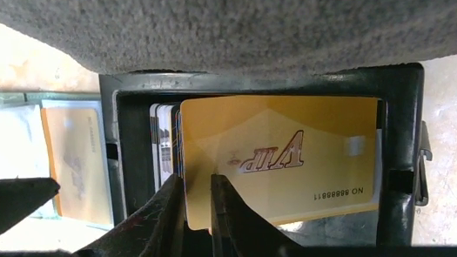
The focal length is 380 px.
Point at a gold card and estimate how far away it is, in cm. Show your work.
Position in the image: (288, 144)
Endpoints: (185, 164), (375, 154)
Size in pixels = sqrt((375 - 185)**2 + (164 - 154)**2) = 190 px
Physical size ~ 6.7 cm
Distance from the camera = focal length * physical size / size in pixels = 380 * 6.7 / 190 = 13.4 cm
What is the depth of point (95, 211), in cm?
27.4
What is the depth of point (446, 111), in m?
0.171
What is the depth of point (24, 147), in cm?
30.3
